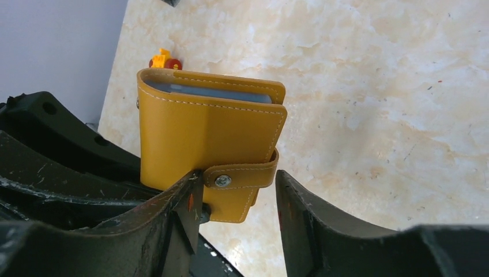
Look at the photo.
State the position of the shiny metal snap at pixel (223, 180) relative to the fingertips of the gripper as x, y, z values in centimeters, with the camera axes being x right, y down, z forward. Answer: [-0.8, 0.3, -0.6]
